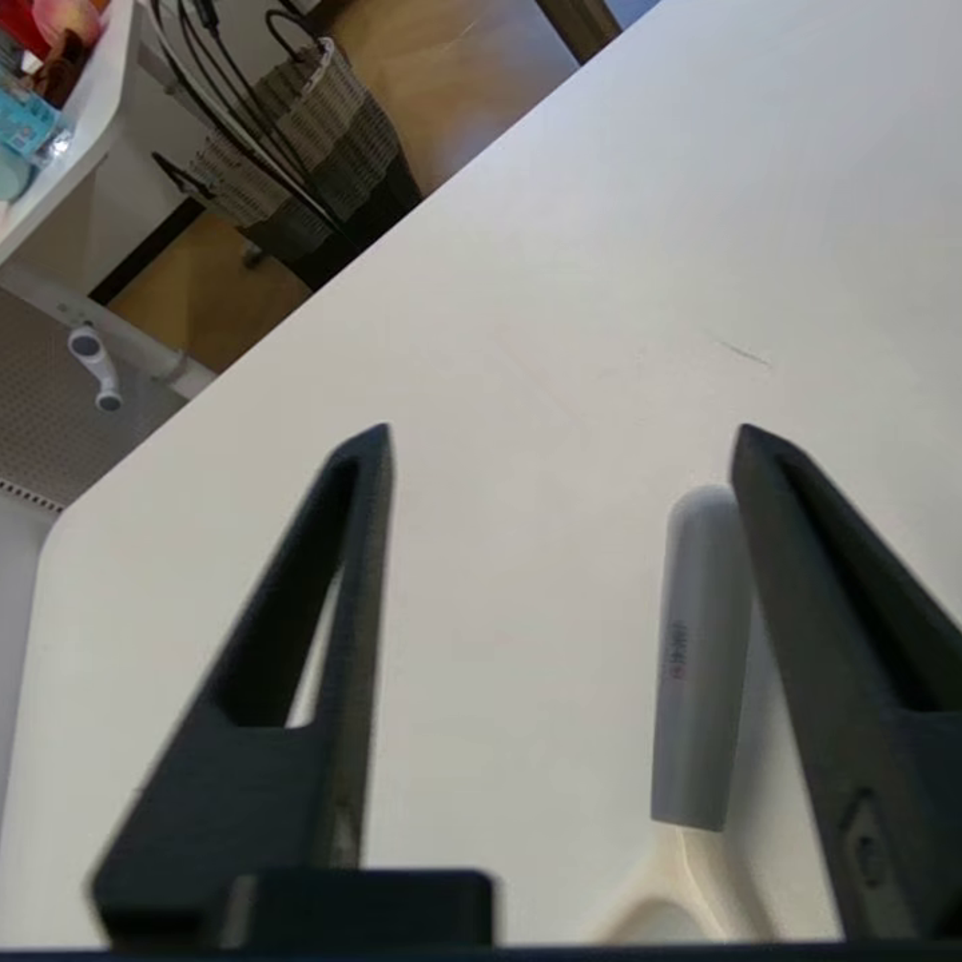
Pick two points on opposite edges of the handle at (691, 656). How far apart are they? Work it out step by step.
Real span ≈ 2.2 cm
Edge pixels: (660, 655), (747, 660)
Apparent span = √((747 − 660)² + (660 − 655)²) = 87 px
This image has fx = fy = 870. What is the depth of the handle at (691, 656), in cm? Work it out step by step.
Depth = focal length × real span ÷ apparent span = 870 × 2.2 ÷ 87 = 22.0 cm
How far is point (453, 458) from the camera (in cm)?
35.9
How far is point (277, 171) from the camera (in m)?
1.780
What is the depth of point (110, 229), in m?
3.055
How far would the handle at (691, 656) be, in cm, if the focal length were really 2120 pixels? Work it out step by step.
Depth = focal length × real span ÷ apparent span = 2120 × 2.2 ÷ 87 = 53.6 cm
